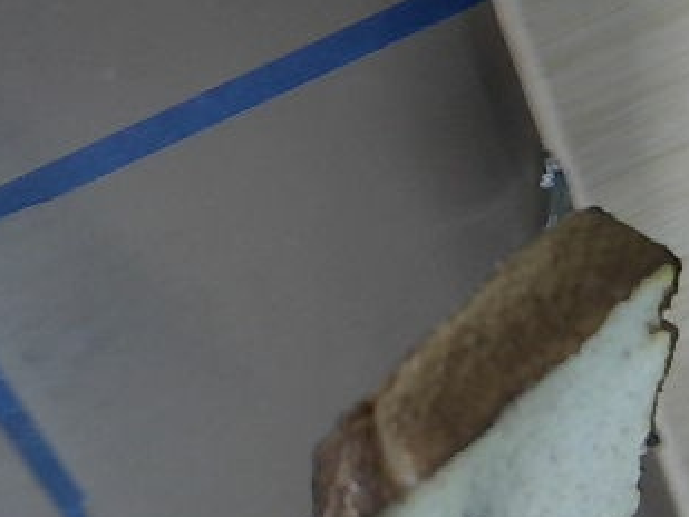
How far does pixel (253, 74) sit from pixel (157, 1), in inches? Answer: 1.3 inches
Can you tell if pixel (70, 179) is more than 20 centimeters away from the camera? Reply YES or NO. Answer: YES
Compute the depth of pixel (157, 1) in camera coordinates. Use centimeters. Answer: 27.3 centimeters
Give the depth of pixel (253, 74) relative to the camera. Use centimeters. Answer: 28.7 centimeters
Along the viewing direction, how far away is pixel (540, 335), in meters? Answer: 0.153 meters
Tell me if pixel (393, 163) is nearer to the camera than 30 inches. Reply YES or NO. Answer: YES
